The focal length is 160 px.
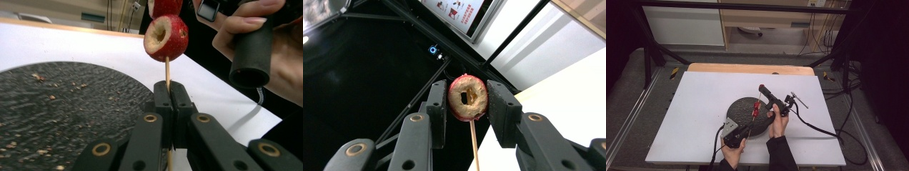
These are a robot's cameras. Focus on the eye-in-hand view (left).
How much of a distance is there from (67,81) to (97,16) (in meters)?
1.392

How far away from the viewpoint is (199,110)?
284mm

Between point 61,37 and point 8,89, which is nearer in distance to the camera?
point 8,89

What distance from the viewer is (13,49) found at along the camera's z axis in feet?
0.829

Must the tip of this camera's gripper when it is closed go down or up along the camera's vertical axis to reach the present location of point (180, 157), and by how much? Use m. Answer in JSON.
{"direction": "down", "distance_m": 0.079}

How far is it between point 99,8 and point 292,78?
5.059 ft

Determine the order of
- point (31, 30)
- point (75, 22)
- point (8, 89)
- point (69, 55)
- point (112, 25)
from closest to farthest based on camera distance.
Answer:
point (8, 89)
point (69, 55)
point (31, 30)
point (75, 22)
point (112, 25)

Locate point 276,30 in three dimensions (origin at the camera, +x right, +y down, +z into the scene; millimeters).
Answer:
(106, -47, 130)

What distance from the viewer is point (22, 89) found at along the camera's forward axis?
0.568ft

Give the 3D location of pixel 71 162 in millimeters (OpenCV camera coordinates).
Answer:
(-69, 67, 134)

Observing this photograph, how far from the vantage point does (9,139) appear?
131 millimetres

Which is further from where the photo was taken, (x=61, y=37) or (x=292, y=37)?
(x=61, y=37)

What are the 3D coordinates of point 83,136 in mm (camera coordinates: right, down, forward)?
(-70, 53, 158)

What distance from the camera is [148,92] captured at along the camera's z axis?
0.788 ft

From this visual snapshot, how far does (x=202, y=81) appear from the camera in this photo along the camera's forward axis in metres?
0.401

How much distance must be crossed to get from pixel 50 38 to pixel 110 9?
125.4cm

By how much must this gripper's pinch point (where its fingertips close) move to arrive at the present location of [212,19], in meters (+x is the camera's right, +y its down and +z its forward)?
(0.048, -0.071, 0.033)

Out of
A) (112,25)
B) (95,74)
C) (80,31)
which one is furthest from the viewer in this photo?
(112,25)

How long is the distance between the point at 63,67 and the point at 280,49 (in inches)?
9.92

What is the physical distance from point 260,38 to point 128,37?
44.1 centimetres

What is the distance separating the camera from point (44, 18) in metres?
1.265

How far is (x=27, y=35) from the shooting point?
303 millimetres

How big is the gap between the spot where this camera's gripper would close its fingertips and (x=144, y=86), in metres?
0.137

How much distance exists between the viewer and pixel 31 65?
20.1 cm

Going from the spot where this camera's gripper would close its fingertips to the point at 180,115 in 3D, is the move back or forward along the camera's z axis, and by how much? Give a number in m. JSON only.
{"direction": "back", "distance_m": 0.038}

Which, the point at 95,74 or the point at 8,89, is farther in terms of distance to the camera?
the point at 95,74

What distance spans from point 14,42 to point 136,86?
0.231 m
